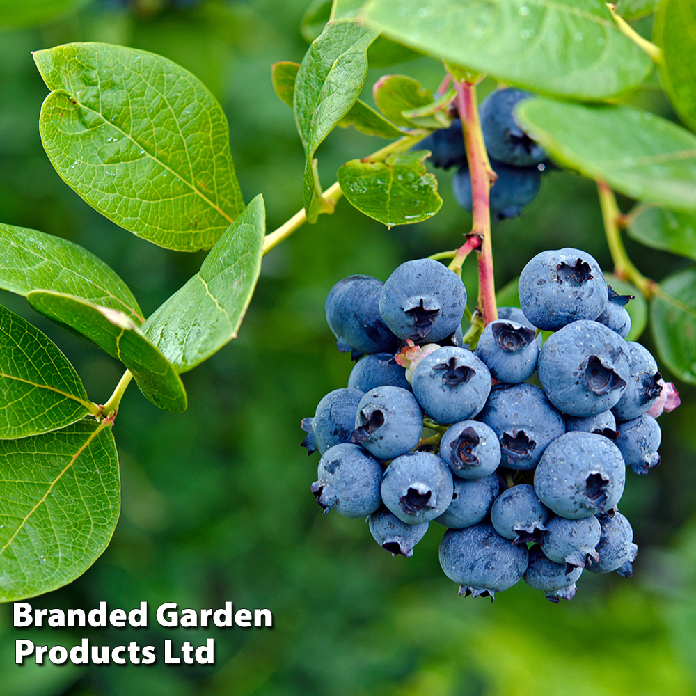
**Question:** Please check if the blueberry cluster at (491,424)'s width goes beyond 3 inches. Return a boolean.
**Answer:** False

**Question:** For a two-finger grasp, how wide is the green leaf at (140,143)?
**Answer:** About 1.1 inches, judging by the image.

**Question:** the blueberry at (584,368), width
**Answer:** Just about 0.6 inches.

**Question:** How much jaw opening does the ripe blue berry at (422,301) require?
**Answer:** I'd estimate 0.5 inches.

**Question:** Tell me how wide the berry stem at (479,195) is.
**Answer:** Just about 0.1 inches.

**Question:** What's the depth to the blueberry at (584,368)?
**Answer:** It's roughly 6.0 inches from the lens.

